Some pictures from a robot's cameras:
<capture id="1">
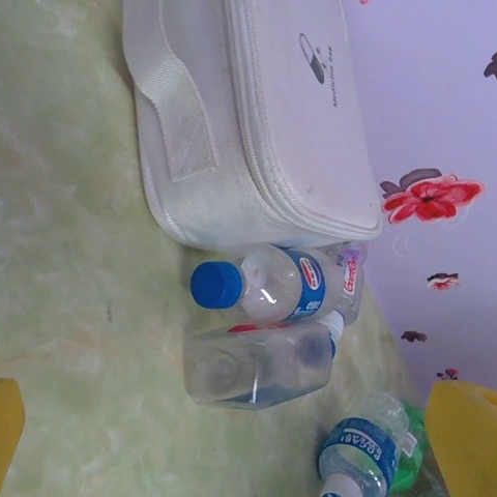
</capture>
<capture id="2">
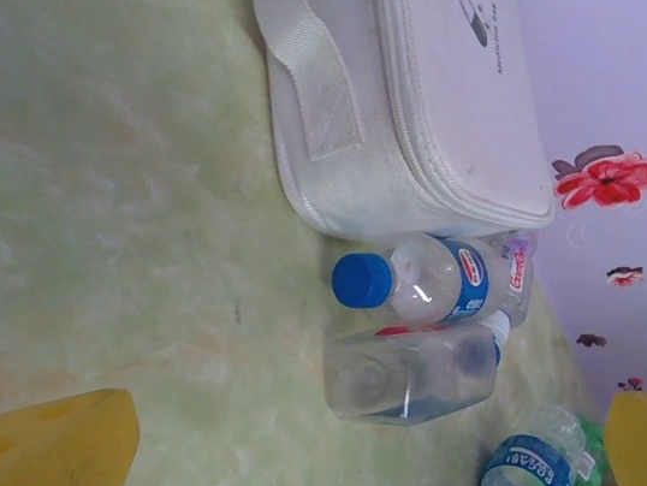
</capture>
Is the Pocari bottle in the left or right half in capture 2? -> right
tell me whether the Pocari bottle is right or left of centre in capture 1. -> right
